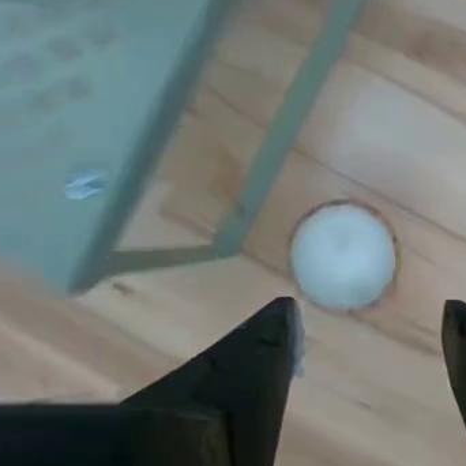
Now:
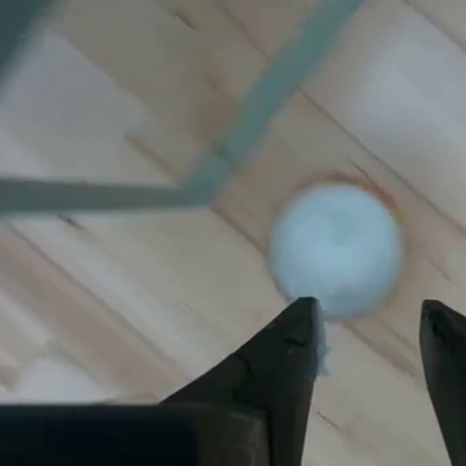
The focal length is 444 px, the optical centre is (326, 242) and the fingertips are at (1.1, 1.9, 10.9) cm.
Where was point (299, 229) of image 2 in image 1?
[309, 248]
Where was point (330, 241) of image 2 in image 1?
[335, 251]
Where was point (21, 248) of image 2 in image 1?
[83, 319]
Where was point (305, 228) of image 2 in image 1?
[314, 246]
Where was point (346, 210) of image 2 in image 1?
[343, 225]
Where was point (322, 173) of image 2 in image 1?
[320, 204]
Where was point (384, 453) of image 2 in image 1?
[409, 422]
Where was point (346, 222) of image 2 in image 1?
[345, 234]
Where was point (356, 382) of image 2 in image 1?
[372, 364]
